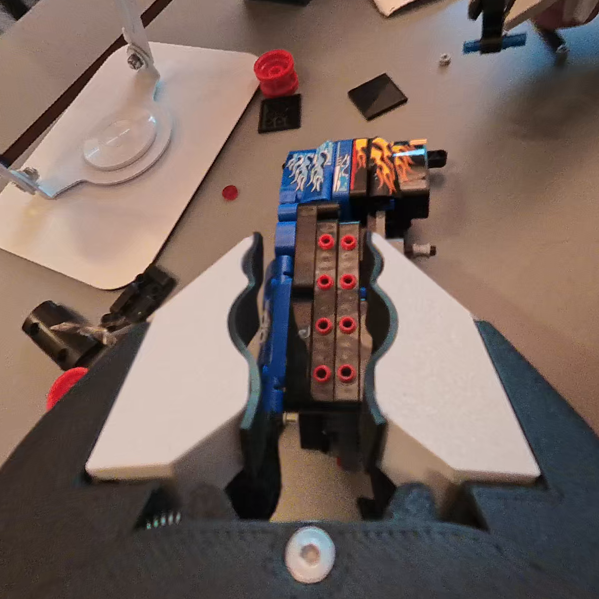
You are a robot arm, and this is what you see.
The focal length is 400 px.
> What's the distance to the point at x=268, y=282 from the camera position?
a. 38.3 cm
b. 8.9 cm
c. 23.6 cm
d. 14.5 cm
d
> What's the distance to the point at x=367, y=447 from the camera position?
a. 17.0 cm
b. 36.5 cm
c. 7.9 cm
c
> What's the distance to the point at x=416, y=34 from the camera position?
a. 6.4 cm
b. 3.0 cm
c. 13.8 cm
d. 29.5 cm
d
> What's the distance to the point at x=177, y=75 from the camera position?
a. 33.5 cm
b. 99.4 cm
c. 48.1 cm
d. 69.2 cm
a
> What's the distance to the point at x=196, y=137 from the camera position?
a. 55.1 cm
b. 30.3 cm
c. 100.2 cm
b
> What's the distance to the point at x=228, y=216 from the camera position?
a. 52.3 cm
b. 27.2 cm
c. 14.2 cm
b
